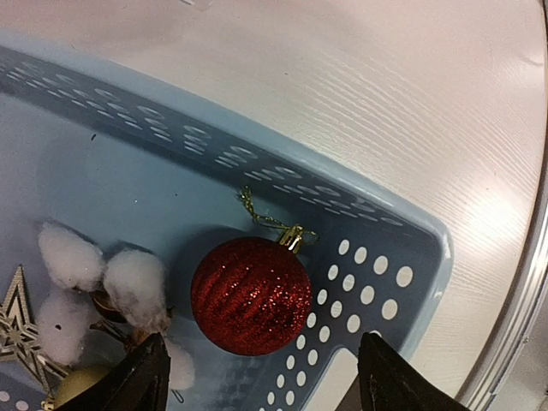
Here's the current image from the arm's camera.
[request] To crop the red bauble seen at (252, 294) out of this picture while leaving the white pompom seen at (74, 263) in, which edge, right or left, should the crop come from?
[reply] right
[request] If a vertical line swept across the image from left to right, which would it hit last: the white pompom or the red bauble seen at (252, 294)?
[reply] the red bauble
[request] Of two statements, 'the gold bauble seen at (80, 380) is left of the centre' and 'the gold bauble seen at (80, 380) is right of the centre', which is false, the first or the second?
[reply] the second
